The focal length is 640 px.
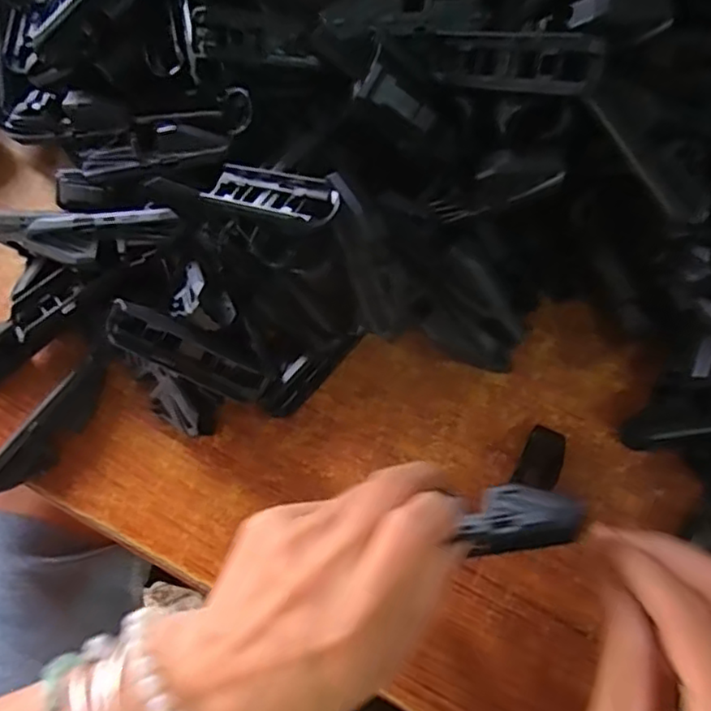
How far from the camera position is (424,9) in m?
0.275

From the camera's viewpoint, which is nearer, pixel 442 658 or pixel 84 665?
pixel 84 665

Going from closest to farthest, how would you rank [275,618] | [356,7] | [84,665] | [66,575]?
[275,618] → [84,665] → [356,7] → [66,575]

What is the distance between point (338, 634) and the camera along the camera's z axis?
0.634 feet

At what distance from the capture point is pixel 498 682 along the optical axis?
0.901ft

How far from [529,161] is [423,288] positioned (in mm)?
69

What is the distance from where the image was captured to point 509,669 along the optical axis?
10.88 inches

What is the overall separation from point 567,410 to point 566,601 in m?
0.089

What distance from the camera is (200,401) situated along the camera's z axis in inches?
11.78

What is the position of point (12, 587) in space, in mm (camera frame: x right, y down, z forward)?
(-192, 129, 360)

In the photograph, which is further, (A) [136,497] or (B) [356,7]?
(A) [136,497]

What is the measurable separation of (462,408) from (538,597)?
93 mm

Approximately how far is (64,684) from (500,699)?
17.4 cm

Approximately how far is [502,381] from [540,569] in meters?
0.091

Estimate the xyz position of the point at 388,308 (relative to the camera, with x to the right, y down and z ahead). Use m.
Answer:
(0.014, -0.020, 0.280)

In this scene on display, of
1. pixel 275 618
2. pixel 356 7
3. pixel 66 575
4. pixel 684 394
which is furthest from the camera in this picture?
pixel 66 575

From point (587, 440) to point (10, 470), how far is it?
0.892 ft

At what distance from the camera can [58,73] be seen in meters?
0.342

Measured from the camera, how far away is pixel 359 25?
0.276m

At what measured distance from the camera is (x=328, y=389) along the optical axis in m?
0.324

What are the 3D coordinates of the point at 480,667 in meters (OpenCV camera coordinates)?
(0.054, 0.134, 0.276)

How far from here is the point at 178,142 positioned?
12.49 inches

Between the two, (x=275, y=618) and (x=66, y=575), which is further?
(x=66, y=575)
